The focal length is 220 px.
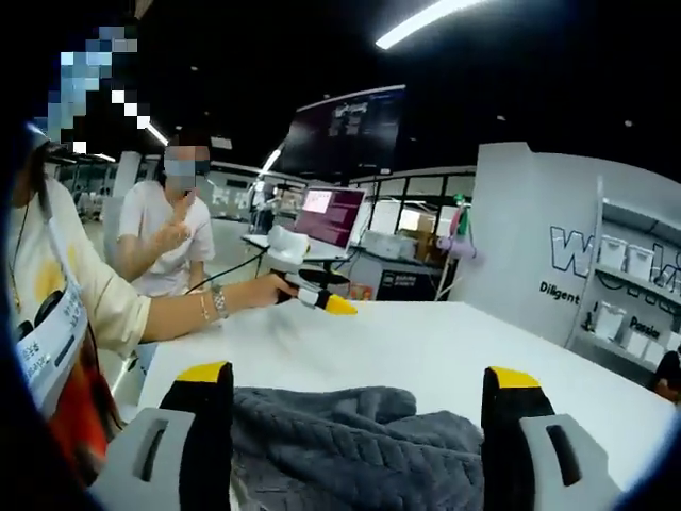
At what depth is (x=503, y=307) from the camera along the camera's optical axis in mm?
2206

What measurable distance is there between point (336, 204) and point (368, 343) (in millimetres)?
565

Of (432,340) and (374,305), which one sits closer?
(432,340)

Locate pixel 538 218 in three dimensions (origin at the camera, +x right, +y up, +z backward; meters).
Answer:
(2.153, 0.548, -1.913)

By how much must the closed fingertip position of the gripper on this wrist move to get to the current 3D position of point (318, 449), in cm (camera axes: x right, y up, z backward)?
(-4.1, -10.0, -1.4)

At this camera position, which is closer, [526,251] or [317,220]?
[317,220]

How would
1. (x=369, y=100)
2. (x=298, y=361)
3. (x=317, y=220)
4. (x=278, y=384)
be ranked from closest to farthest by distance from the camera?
1. (x=278, y=384)
2. (x=298, y=361)
3. (x=369, y=100)
4. (x=317, y=220)

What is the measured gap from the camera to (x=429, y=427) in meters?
0.188

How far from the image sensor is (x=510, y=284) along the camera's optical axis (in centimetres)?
217.0

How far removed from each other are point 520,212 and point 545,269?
0.745 meters

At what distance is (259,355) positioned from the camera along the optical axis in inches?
13.24

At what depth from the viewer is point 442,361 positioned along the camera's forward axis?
445mm

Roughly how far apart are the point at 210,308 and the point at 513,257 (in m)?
2.807

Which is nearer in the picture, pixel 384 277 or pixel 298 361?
pixel 298 361

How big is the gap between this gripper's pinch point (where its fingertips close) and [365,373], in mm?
269

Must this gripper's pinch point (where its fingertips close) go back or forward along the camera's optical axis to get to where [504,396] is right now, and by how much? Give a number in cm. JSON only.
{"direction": "back", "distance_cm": 6.1}

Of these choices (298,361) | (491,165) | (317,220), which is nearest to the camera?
(298,361)

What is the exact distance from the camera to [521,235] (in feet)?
6.841

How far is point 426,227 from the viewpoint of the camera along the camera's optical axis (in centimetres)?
429.5

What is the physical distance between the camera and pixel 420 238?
2952 millimetres

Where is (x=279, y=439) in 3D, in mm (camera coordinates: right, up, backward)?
(-69, -162, -156)

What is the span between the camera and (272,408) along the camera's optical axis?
0.184 metres

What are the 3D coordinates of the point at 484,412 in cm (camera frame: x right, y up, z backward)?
(5.8, -6.5, -7.2)

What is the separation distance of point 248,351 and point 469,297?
2.768 m

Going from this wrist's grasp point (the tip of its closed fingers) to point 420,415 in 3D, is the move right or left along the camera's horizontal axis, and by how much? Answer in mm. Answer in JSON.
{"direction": "right", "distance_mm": 66}

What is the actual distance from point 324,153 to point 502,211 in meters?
2.455

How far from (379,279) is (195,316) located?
6.999 feet
